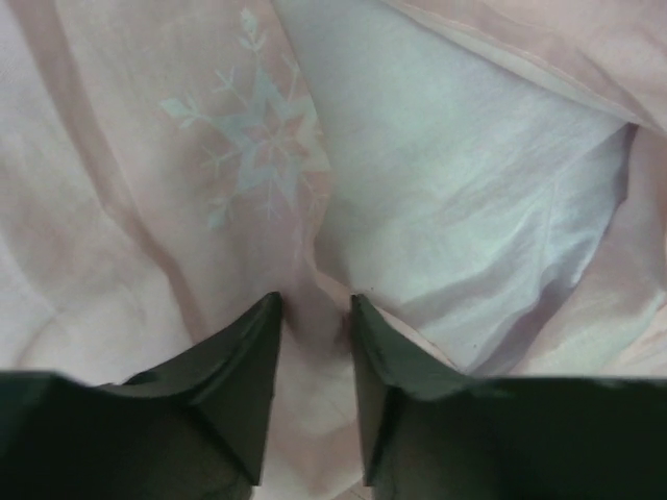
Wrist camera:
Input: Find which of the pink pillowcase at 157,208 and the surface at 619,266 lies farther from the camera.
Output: surface at 619,266
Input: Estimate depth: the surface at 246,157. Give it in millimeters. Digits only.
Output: 134
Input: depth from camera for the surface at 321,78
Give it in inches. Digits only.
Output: 5.1
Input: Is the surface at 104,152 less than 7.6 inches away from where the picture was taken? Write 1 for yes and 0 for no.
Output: 1
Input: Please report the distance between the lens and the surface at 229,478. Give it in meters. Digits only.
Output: 0.070
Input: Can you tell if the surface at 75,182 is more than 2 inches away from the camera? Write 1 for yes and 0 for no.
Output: 1
